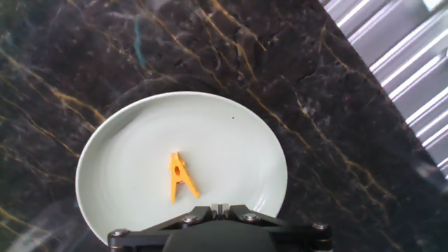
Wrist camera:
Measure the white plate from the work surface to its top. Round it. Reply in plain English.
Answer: Its top is 1 inch up.
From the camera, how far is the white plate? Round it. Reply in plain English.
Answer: 13 inches or so.
